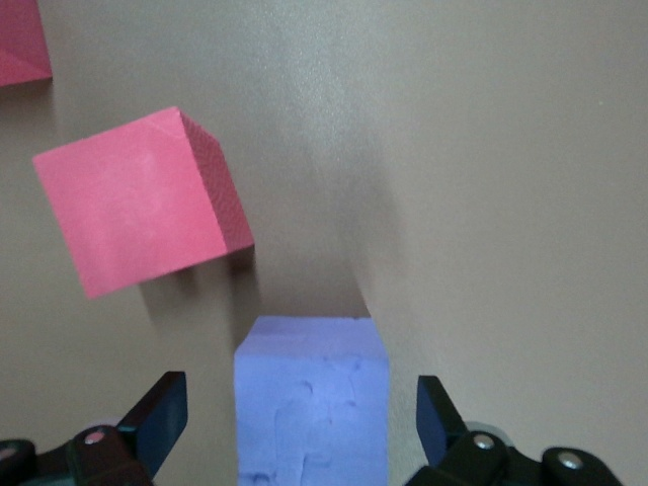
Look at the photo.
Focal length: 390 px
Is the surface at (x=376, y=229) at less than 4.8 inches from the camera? No
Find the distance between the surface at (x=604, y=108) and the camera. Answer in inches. Approx. 8.2 inches
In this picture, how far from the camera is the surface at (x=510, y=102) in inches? Approx. 8.1 inches
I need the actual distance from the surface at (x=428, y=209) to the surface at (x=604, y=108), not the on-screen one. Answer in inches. Approx. 4.3 inches
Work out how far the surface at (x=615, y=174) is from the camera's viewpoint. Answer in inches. Approx. 8.3 inches
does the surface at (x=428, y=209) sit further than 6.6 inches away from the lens Yes
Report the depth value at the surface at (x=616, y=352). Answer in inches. Approx. 8.6 inches
